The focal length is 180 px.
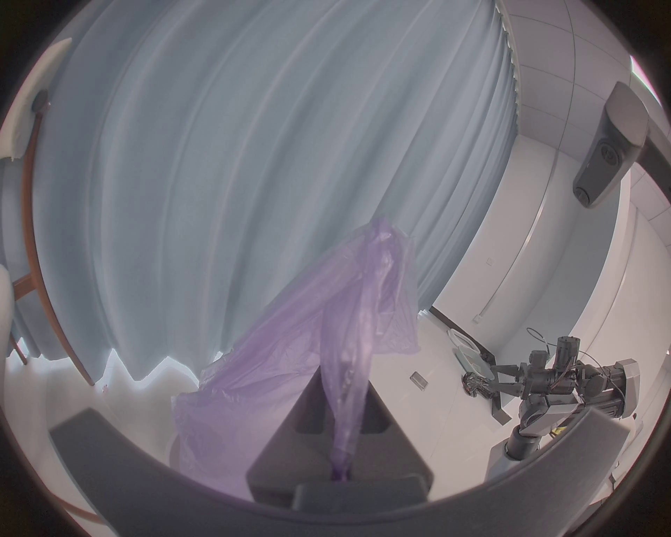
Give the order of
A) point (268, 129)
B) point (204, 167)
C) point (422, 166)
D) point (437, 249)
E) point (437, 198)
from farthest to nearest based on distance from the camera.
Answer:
point (437, 249) → point (437, 198) → point (422, 166) → point (268, 129) → point (204, 167)

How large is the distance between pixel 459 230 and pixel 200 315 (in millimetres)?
1670

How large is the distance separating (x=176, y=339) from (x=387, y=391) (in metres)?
0.94

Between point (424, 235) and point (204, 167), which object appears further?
point (424, 235)

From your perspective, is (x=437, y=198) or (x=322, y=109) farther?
(x=437, y=198)

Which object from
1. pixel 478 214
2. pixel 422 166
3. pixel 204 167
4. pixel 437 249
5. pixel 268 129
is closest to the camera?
pixel 204 167

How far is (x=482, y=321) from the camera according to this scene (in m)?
1.72

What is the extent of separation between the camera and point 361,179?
47.7cm

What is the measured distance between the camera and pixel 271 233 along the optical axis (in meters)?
0.40

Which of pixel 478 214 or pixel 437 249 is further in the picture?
pixel 478 214

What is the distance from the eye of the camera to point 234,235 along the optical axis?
0.37 m

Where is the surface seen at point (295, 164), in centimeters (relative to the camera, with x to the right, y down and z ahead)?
(-8.6, -22.2, 35.0)

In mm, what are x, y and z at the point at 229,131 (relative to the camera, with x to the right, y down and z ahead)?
(-171, -221, 220)

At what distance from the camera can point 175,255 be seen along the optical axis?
0.28m

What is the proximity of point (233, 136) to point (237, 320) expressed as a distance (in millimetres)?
447

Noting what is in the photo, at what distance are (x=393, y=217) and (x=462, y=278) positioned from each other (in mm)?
1771

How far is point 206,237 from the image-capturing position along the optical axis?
0.27m

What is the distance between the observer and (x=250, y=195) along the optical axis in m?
0.36

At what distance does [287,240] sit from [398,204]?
1.471 ft

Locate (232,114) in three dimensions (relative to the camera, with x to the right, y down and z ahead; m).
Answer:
(-0.167, -0.249, 0.211)

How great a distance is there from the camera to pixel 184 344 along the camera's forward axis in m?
0.35

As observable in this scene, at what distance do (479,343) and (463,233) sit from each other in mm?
1377

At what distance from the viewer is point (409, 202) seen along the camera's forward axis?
2.097 feet
